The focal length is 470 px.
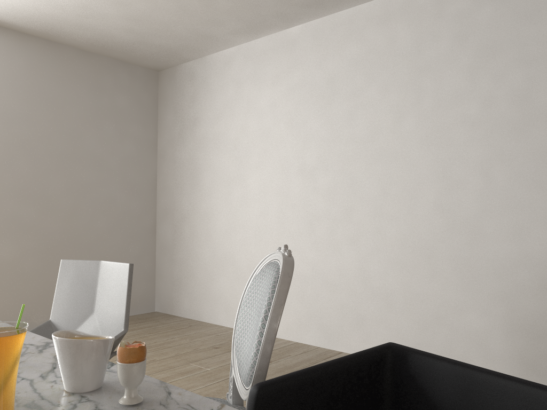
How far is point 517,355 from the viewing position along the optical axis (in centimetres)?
253

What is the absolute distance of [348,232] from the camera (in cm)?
324

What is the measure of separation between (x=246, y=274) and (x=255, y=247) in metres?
0.24

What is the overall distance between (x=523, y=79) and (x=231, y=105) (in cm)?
227

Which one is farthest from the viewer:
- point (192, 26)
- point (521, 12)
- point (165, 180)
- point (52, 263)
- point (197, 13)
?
point (165, 180)

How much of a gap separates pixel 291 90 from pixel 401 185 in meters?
1.18

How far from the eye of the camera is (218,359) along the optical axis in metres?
3.05

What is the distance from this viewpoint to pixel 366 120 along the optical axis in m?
3.17

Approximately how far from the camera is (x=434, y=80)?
2876 millimetres

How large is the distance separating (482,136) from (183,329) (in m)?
2.67

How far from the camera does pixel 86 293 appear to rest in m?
1.80

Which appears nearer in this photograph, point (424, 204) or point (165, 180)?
point (424, 204)

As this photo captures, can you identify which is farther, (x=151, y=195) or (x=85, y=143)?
(x=151, y=195)

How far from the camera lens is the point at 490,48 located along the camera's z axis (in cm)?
267

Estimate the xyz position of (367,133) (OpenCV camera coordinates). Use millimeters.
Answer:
(627, -480, 3167)

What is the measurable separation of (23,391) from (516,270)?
2438 mm

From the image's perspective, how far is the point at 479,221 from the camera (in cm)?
268

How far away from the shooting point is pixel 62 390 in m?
0.87

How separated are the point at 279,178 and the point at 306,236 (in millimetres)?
515

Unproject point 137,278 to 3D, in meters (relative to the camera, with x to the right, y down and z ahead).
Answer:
(-1.30, 0.70, 4.50)

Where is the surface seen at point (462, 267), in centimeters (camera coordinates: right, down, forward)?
(109, 36, 274)

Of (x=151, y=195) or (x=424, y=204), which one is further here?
(x=151, y=195)

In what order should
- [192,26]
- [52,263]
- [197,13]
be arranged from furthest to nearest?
[52,263] → [192,26] → [197,13]
